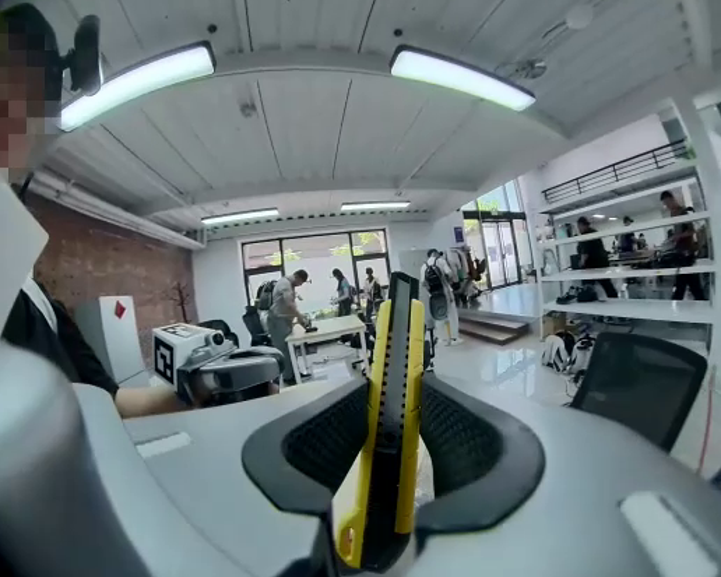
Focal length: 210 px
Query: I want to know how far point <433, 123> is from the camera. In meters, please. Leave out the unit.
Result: 1.760
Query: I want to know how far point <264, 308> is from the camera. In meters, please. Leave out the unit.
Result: 2.877
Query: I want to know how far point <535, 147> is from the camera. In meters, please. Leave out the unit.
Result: 1.909
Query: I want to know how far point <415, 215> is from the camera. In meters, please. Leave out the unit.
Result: 4.983
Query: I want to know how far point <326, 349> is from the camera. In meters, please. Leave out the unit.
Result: 4.281
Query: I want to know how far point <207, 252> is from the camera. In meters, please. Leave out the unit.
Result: 4.422
